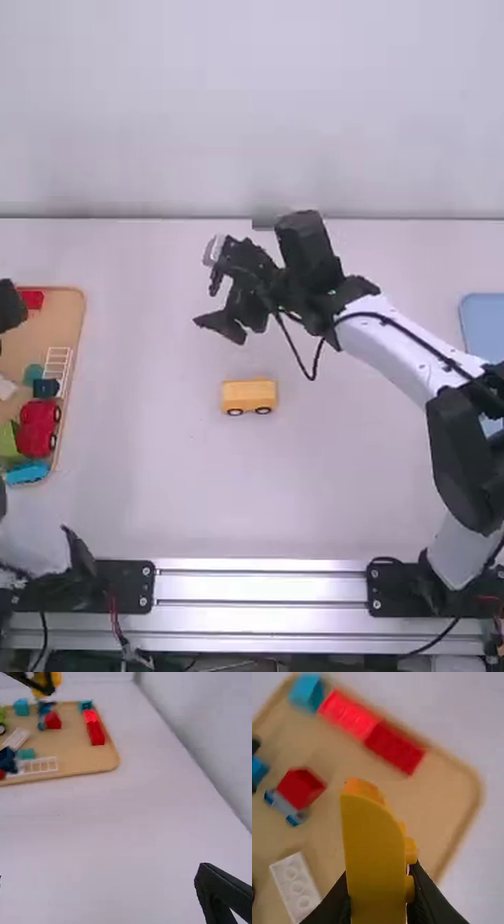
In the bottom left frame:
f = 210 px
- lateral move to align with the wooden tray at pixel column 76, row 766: Left: 5 cm
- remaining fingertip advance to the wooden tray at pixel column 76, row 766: 35 cm
